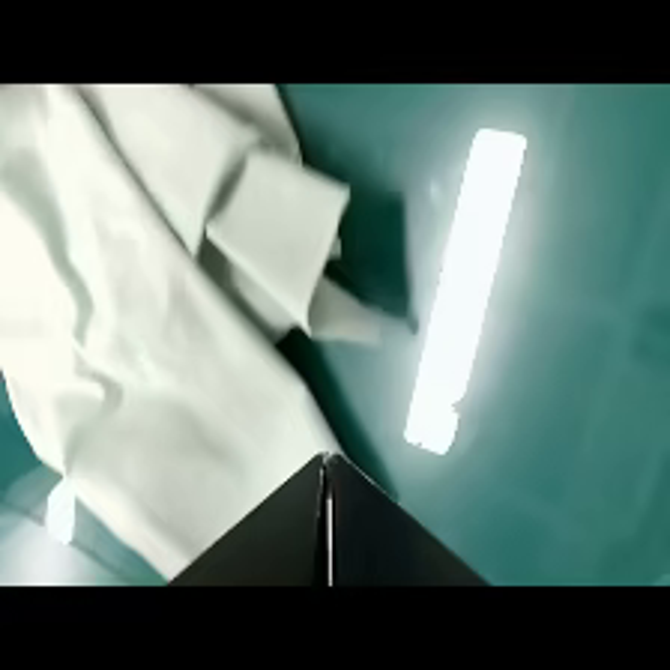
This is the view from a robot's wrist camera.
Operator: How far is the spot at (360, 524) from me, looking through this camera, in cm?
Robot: 12.6
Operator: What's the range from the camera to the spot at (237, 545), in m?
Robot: 0.116
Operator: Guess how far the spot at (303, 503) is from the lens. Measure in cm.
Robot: 13.6
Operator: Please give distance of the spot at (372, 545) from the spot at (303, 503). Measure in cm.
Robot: 2.3
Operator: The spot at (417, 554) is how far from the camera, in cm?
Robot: 11.2
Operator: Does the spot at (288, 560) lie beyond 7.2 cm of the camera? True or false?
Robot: True
